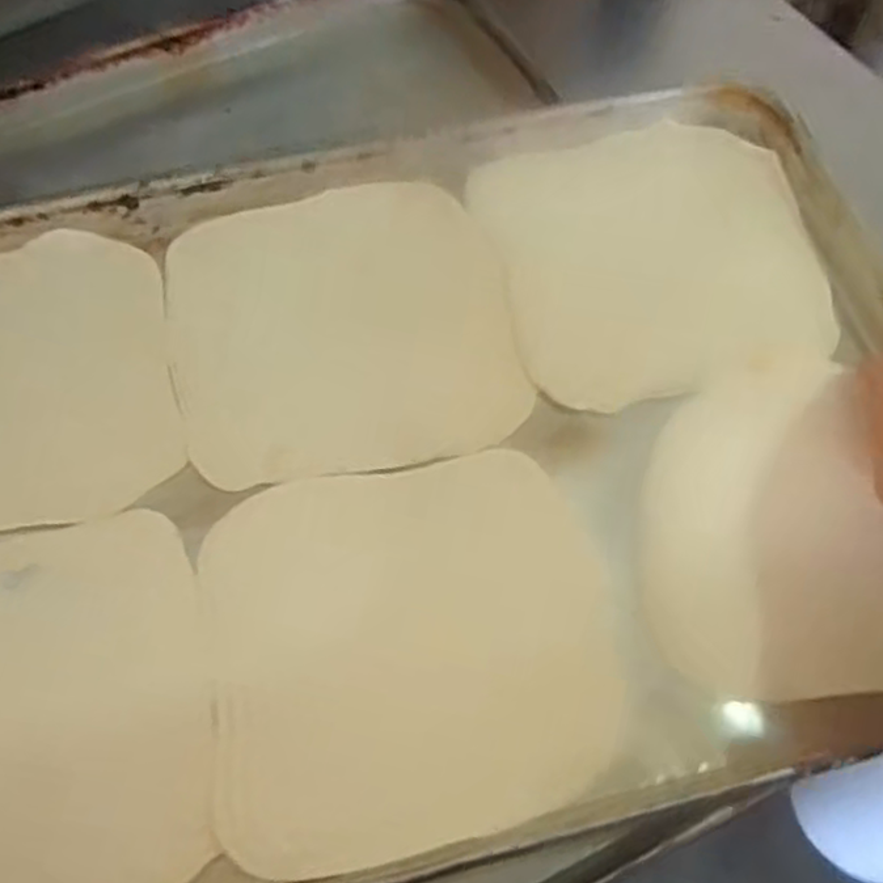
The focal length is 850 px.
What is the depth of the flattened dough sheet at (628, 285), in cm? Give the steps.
Opposite edges: (508, 295), (802, 219)
Physical size ≈ 17.7 cm
Size in the image = √((802 − 508)² + (295 − 219)²) = 304 px
Distance = focal length × physical size / size in the image = 850 × 17.7 / 304 = 49.5 cm
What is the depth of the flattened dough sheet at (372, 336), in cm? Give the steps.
Opposite edges: (171, 371), (508, 301)
Physical size ≈ 19.4 cm
Size in the image = √((508 − 171)² + (371 − 301)²) = 344 px
Distance = focal length × physical size / size in the image = 850 × 19.4 / 344 = 47.9 cm
